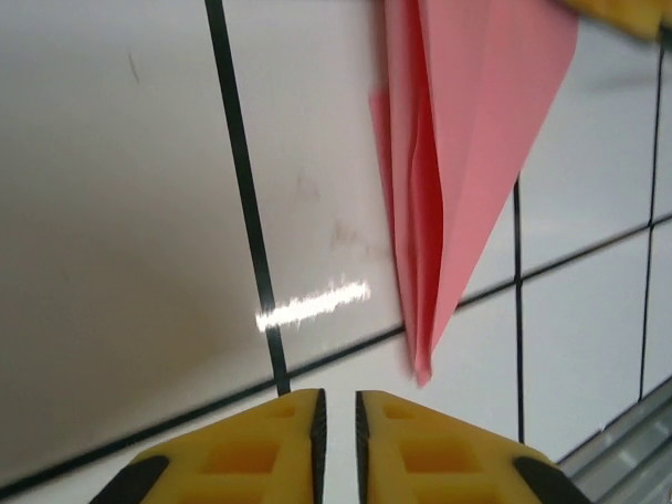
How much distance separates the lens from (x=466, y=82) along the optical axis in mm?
138

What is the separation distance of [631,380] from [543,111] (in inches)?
6.40

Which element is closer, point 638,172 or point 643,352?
point 638,172

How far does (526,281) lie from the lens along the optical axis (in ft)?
0.56

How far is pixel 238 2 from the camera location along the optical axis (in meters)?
0.10

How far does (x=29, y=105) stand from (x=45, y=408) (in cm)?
6.3

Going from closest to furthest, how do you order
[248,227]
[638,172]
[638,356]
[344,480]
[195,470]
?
[195,470], [248,227], [344,480], [638,172], [638,356]

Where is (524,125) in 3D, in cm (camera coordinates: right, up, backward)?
(6.7, 4.5, -15.5)

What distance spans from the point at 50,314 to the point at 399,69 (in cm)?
10.6

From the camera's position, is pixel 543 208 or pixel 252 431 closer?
pixel 252 431

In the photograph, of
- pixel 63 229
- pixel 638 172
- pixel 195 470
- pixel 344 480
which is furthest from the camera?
pixel 638 172

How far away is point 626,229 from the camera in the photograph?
0.667 feet

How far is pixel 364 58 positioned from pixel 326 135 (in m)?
0.02

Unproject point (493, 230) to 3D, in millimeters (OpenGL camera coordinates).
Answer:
(56, 8, -156)

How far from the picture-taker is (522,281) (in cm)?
16.9

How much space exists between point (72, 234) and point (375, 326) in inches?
3.36

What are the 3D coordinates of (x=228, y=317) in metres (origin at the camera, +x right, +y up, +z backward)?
(-0.027, -0.017, -0.111)

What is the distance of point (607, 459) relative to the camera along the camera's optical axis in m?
0.23

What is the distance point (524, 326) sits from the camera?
0.17 meters

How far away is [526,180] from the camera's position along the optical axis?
0.16 metres

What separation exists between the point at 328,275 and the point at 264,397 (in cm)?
3.8

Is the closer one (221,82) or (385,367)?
(221,82)

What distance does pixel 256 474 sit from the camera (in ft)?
0.20
